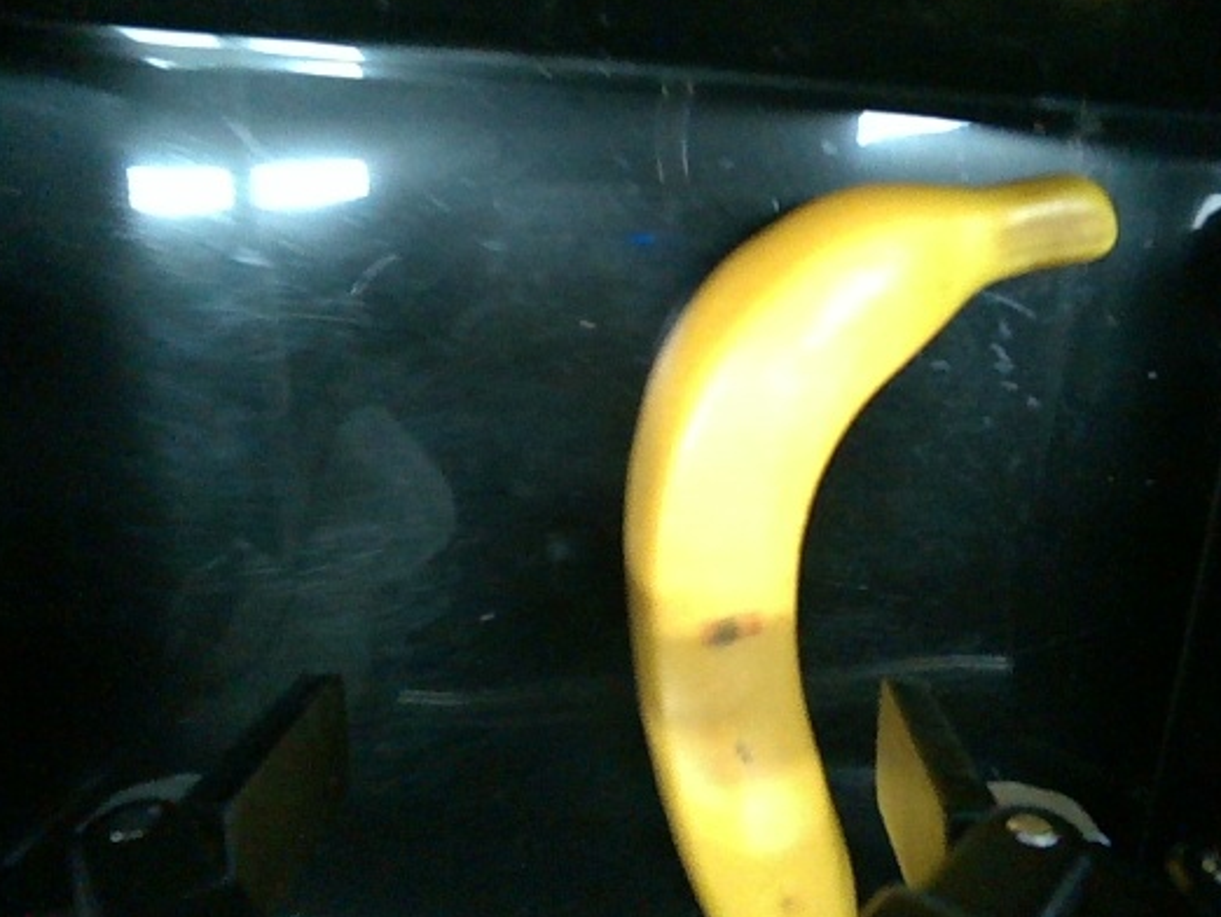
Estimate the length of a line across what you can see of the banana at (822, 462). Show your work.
Actual size ≈ 14.3 cm
Edges: (676, 843), (929, 186)
Size in pixels = sqrt((929 - 676)^2 + (843 - 186)^2) = 704 px
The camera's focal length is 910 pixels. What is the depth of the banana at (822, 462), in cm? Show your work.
Distance = focal length * actual size / size in pixels = 910 * 14.3 / 704 = 18.5 cm
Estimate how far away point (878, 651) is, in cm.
21.8
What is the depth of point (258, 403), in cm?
20.6
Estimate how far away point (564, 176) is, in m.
0.20
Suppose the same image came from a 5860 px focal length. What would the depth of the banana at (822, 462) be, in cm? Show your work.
Distance = focal length * actual size / size in pixels = 5860 * 14.3 / 704 = 119.0 cm
